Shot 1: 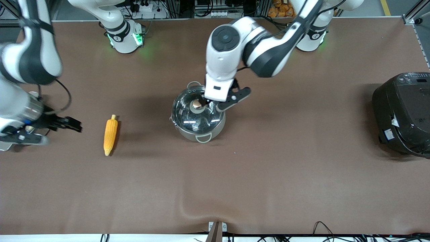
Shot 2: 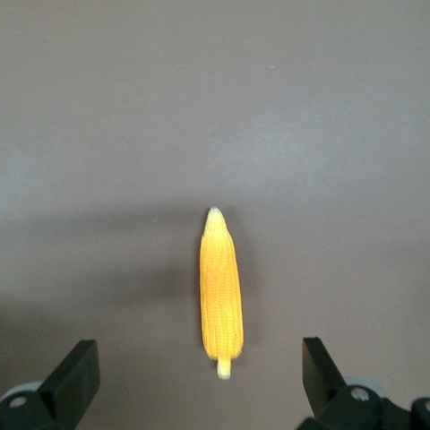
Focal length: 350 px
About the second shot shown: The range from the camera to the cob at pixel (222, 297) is 391 millimetres.
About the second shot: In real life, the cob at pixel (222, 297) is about 208 millimetres long.
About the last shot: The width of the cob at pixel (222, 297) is 47 millimetres.
